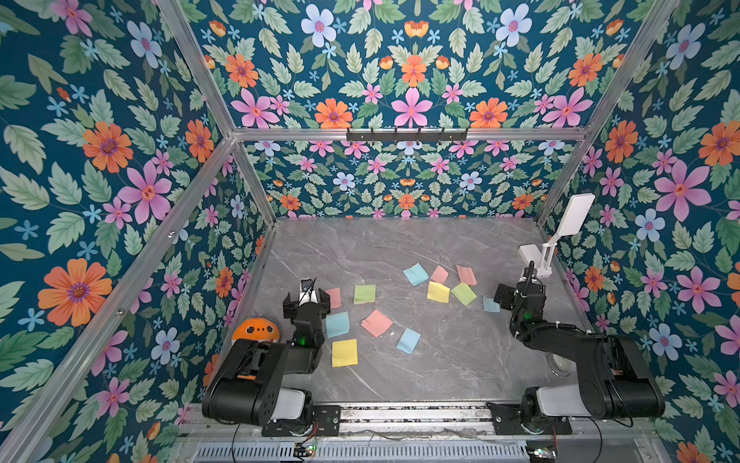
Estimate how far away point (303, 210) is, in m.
1.226
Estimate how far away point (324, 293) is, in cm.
85.9
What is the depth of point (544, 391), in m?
0.638
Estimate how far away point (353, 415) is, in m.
0.765
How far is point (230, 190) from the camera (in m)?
0.990
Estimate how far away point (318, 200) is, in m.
1.189
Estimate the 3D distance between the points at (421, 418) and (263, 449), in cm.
41.2
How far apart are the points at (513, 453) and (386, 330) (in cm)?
45.5
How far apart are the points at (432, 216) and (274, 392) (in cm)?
95.1
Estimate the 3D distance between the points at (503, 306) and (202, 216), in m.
0.947
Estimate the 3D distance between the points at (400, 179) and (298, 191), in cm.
41.8
